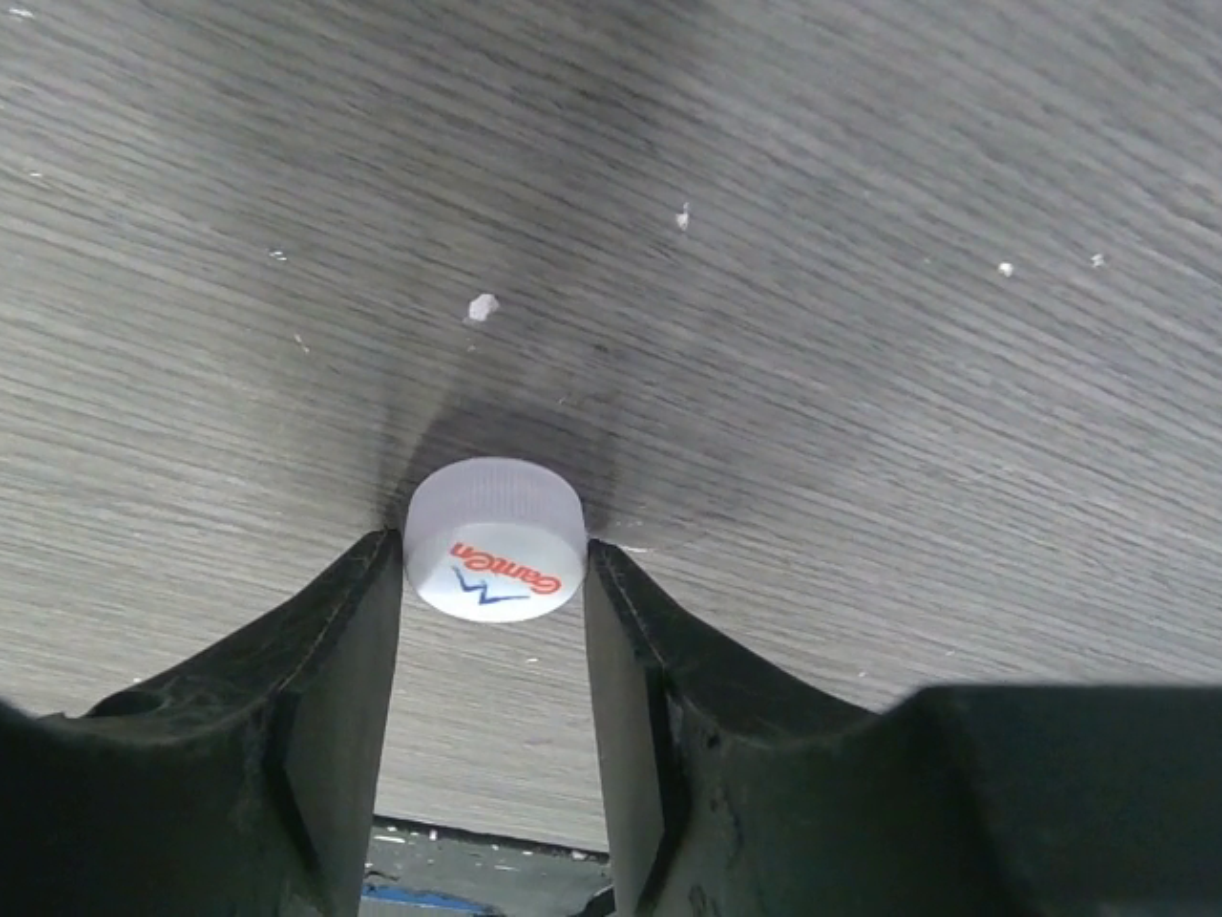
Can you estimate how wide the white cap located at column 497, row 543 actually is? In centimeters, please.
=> 3.0 centimeters
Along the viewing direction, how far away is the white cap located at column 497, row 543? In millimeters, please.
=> 132 millimeters
